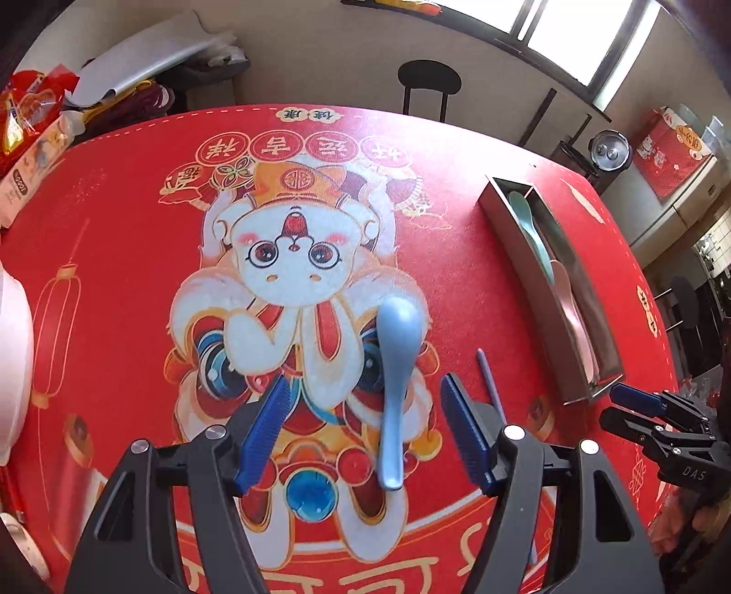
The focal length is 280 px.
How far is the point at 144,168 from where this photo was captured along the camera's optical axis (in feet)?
0.84

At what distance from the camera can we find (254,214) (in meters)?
0.25

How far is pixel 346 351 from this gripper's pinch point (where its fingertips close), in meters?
0.08

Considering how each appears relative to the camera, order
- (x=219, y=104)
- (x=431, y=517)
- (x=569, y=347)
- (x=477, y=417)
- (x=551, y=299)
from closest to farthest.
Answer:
(x=477, y=417) → (x=431, y=517) → (x=569, y=347) → (x=551, y=299) → (x=219, y=104)

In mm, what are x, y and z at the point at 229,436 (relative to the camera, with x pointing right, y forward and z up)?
(-40, 71, -39)

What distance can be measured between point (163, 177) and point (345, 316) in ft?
0.93

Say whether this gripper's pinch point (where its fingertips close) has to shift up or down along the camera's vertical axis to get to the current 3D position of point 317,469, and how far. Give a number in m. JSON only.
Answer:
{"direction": "down", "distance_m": 0.077}

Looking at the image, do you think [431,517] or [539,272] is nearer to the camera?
[431,517]

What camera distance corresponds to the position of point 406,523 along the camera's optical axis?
0.15 m

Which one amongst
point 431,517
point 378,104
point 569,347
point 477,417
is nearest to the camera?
point 477,417

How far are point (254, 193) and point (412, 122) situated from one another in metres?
0.31

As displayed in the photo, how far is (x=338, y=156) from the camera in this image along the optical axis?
12.45 inches

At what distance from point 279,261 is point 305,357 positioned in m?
0.09

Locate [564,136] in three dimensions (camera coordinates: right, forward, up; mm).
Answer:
(1146, 1079, 952)

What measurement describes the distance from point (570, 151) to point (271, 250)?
143.3 centimetres

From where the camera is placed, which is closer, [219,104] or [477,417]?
[477,417]

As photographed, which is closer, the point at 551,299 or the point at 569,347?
the point at 569,347

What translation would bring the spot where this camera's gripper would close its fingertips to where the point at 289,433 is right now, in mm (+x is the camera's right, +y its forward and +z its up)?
(-49, 42, -53)

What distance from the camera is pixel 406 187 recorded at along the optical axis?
1.017 feet

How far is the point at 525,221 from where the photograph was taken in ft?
1.00

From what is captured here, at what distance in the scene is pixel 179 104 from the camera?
56.9 cm

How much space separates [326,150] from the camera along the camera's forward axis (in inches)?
12.53

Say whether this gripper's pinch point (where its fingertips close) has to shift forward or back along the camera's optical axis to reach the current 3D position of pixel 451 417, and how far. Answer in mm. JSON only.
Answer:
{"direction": "back", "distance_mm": 29}

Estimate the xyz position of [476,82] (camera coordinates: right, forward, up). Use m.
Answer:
(0.496, 0.868, 0.969)

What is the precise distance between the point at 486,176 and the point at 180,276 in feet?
1.14

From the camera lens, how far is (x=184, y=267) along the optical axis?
211mm

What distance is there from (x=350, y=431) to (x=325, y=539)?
0.08 meters
